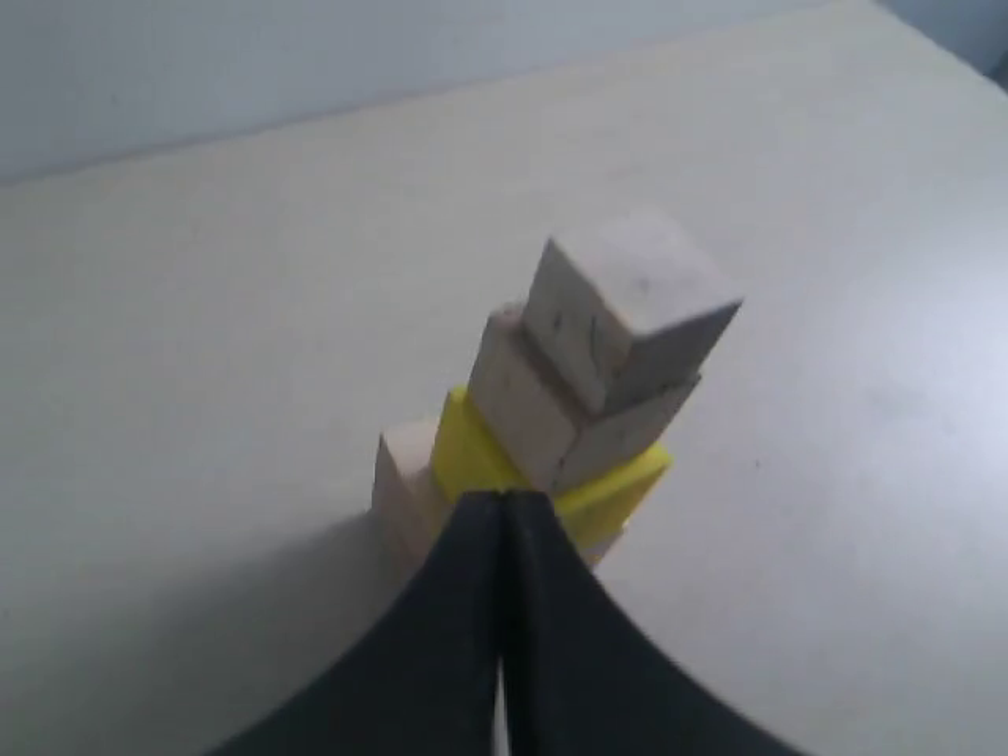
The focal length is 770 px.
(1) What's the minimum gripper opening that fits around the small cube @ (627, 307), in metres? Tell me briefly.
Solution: The small cube @ (627, 307) is roughly 0.050 metres across.
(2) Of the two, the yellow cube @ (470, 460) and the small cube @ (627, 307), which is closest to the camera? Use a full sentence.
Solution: Depth-wise, of the yellow cube @ (470, 460) and the small cube @ (627, 307), the nearer is the small cube.
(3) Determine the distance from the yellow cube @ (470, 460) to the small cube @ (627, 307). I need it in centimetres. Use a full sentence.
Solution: The vector from the yellow cube @ (470, 460) to the small cube @ (627, 307) has a length of 10.3 centimetres.
